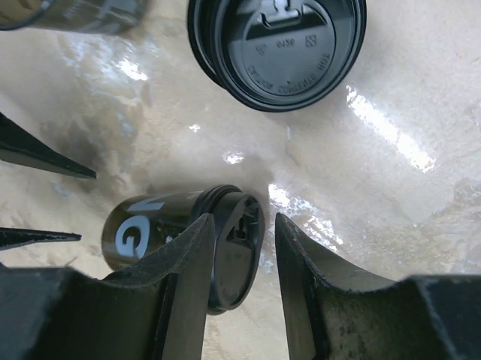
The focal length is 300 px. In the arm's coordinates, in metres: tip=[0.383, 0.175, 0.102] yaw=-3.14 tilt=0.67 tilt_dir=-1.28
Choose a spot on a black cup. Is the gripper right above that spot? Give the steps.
Black cup: at (144, 223)
Going straight down, the gripper lands at: (270, 181)
Offset right in the image: about -0.072 m
Offset up in the image: about -0.017 m
Image right, in the arm's axes = (cos(yaw), sin(yaw)) = (cos(-3.14), sin(-3.14)) = (-1.000, -0.002)
Image up, in the arm's axes = (-sin(yaw), cos(yaw)) = (0.002, -1.000)
Move = offset right * image right + offset up * image up = -0.072 * (-1.000, -0.002) + (-0.017) * (0.002, -1.000) = (0.072, 0.017) m
Goal = tip + move = (0.383, 0.175) + (0.072, 0.017) = (0.455, 0.192) m
Length of the move = sqrt(0.072^2 + 0.017^2) = 0.074 m
Lined up (within 0.02 m)? 0.074 >= 0.02, so no
